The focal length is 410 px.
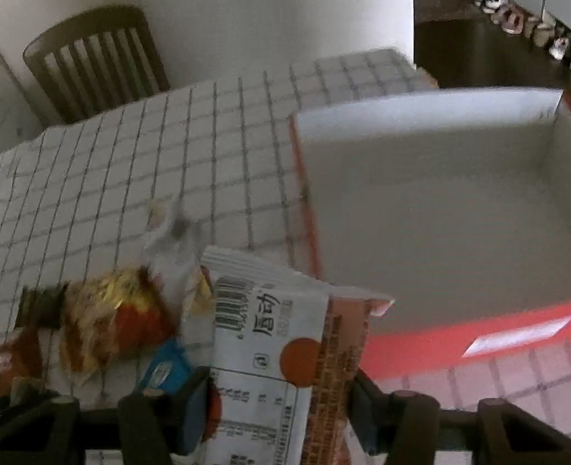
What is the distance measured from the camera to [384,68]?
0.549 metres

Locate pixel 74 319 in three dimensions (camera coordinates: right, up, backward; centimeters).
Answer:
(-18.3, -7.1, -31.7)

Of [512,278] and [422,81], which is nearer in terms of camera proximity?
[512,278]

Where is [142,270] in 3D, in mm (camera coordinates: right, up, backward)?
(-128, -33, -353)

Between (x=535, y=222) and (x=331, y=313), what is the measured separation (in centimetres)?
33.9

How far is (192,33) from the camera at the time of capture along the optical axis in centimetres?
112.3

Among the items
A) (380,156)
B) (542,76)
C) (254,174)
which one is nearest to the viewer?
(380,156)

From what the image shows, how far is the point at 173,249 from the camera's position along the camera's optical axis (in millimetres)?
375

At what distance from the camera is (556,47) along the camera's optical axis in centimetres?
174.0

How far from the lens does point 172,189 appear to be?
470 mm

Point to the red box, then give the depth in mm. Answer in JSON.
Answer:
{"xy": [510, 328], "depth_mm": 225}

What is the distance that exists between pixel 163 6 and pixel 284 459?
4.027 ft

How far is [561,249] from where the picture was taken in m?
0.337

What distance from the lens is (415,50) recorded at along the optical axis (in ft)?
6.392

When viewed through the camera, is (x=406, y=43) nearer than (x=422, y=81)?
No

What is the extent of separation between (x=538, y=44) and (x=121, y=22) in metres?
2.142

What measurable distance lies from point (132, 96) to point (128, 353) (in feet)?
3.364

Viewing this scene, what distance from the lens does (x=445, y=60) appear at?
6.113 feet
